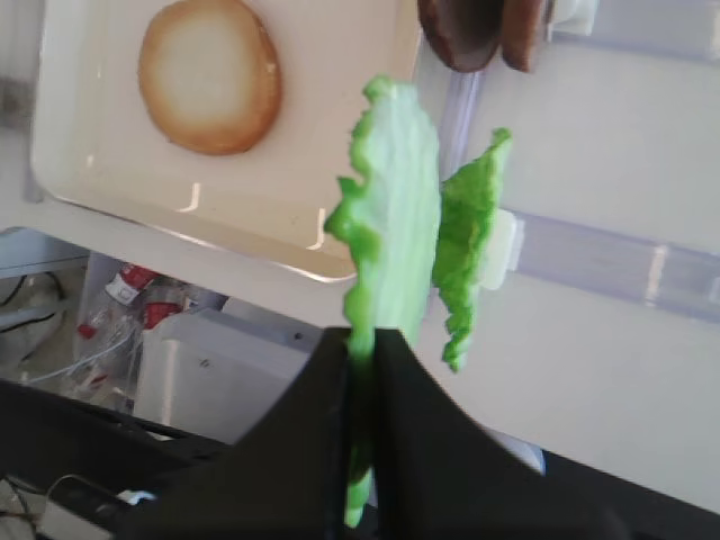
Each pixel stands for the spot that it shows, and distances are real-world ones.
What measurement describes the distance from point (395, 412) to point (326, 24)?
0.953 feet

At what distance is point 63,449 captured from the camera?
468mm

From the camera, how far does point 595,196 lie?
0.961ft

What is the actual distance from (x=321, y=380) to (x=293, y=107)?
27.1 cm

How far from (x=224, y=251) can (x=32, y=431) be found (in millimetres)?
257

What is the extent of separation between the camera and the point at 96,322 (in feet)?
3.777

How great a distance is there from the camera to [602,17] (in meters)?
0.281

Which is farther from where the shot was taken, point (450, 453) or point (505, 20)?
point (505, 20)

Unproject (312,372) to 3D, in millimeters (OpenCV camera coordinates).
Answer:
(-9, 21, 96)

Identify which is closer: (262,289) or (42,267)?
(262,289)

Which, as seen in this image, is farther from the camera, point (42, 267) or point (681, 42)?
point (42, 267)

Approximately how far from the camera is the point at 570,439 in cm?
31.2

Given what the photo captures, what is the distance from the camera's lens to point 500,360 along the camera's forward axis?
0.319m

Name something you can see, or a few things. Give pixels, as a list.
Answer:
- bright green lettuce leaf [388,225]

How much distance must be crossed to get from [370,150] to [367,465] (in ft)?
0.216

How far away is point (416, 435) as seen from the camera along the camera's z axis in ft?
0.248

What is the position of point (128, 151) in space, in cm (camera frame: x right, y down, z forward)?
(-16.1, -7.0, 37.9)

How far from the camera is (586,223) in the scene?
29.5 cm
